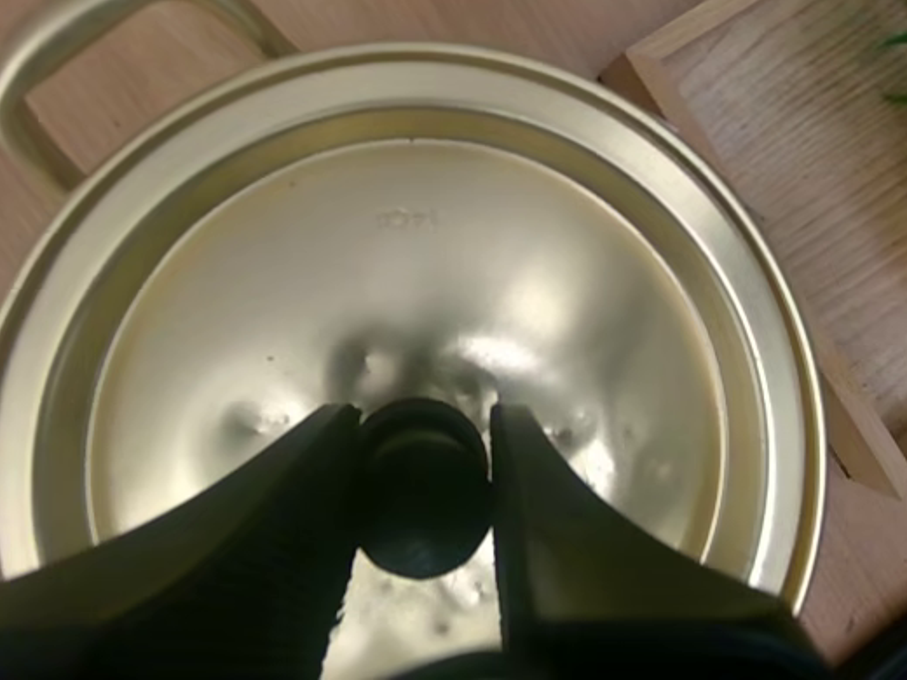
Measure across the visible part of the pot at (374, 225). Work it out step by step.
Physical size ≈ 15.6 cm
Edges: (21, 272), (788, 290)
Size in the image = √((788 - 21)² + (290 - 272)²) = 767 px
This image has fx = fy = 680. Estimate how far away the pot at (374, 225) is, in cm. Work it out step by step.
Distance from the camera = focal length · physical size / size in the image = 680 · 15.6 / 767 = 13.8 cm
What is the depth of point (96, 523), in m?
0.135
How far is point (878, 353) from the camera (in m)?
0.224
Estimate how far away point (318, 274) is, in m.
0.140
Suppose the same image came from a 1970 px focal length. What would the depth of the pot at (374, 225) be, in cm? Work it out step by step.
Distance from the camera = focal length · physical size / size in the image = 1970 · 15.6 / 767 = 40.1 cm
